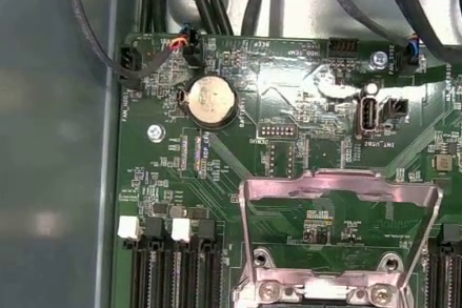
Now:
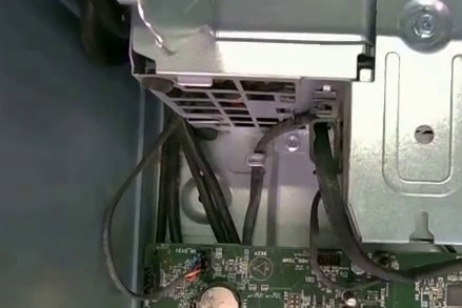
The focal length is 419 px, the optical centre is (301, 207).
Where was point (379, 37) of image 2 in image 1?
out of view
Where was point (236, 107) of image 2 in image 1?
out of view
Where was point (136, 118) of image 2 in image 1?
out of view
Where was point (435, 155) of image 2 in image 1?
out of view
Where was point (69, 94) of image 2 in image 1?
out of view
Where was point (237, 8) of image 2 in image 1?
out of view
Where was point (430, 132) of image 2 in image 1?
out of view
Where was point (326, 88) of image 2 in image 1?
out of view
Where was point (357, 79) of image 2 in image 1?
out of view
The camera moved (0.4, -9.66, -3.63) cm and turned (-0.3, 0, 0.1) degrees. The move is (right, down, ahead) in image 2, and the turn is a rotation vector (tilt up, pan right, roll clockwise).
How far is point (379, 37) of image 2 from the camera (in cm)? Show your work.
Same point in image 1: out of view, so can't triangulate
Depth ≈ 13.7 cm
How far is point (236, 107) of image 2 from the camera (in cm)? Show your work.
Same point in image 1: out of view, so can't triangulate
Depth ≈ 18.5 cm
